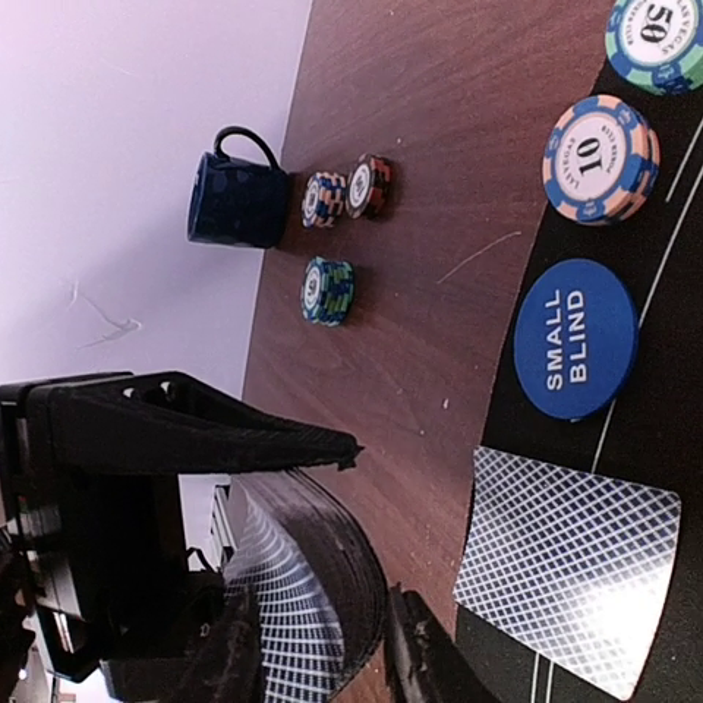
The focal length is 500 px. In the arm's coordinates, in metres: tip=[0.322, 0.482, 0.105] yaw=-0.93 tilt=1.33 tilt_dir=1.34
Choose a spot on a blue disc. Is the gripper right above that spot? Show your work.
Blue disc: at (576, 340)
Spot straight below the gripper: (326, 613)
Error right in the image ≈ 0.013 m
Error up in the image ≈ 0.068 m
Image right, in the arm's axes = (cos(yaw), sin(yaw)) = (cos(-0.93), sin(-0.93)) = (0.598, -0.802)
Image up, in the arm's axes = (-sin(yaw), cos(yaw)) = (0.802, 0.598)
Move = error right × image right + error up × image up = 0.013 × (0.598, -0.802) + 0.068 × (0.802, 0.598) = (0.062, 0.030) m
Goal = tip + move = (0.322, 0.482) + (0.062, 0.030) = (0.384, 0.512) m
Distance to move = √(0.062² + 0.030²) = 0.069 m
Lined up (within 0.02 m)? 0.069 ≥ 0.02, so no
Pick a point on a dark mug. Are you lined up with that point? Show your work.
Dark mug: at (240, 196)
Spot straight below the gripper: (326, 613)
Error right in the image ≈ -0.243 m
Error up in the image ≈ 0.318 m
Image right, in the arm's axes = (cos(yaw), sin(yaw)) = (cos(-0.93), sin(-0.93)) = (0.598, -0.802)
Image up, in the arm's axes = (-sin(yaw), cos(yaw)) = (0.802, 0.598)
Move = error right × image right + error up × image up = -0.243 × (0.598, -0.802) + 0.318 × (0.802, 0.598) = (0.110, 0.385) m
Goal = tip + move = (0.322, 0.482) + (0.110, 0.385) = (0.432, 0.867) m
Distance to move = √(0.110² + 0.385²) = 0.400 m
Lined up (within 0.02 m)? 0.400 ≥ 0.02, so no
